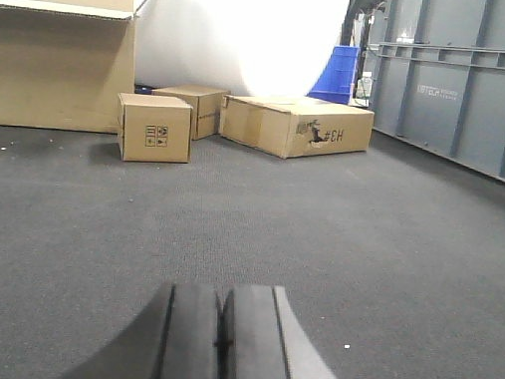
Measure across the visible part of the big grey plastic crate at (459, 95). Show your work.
Physical size: about 21.6 cm
Endpoints: (455, 161), (462, 48)
Size in pixels = sqrt((462 - 455)^2 + (161 - 48)^2) = 113 px
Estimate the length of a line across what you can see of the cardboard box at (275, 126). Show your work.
Physical size: about 31.2 cm
Endpoints: (220, 125), (370, 130)
Size in pixels = sqrt((370 - 220)^2 + (130 - 125)^2) = 150 px
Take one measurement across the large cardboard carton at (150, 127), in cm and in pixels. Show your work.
Physical size: about 11.6 cm
Endpoints: (119, 127), (190, 129)
Size in pixels = sqrt((190 - 119)^2 + (129 - 127)^2) = 71 px
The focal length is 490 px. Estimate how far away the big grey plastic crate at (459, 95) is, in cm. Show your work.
Distance = focal length * physical size / size in pixels = 490 * 21.6 / 113 = 93.7 cm
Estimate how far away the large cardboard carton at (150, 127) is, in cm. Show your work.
Distance = focal length * physical size / size in pixels = 490 * 11.6 / 71 = 80.1 cm
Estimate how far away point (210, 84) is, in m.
1.12
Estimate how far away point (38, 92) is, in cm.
96.0
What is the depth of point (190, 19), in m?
1.08
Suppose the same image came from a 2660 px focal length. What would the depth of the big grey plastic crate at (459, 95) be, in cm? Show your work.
Distance = focal length * physical size / size in pixels = 2660 * 21.6 / 113 = 508.5 cm
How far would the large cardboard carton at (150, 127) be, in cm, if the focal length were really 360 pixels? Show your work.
Distance = focal length * physical size / size in pixels = 360 * 11.6 / 71 = 58.8 cm
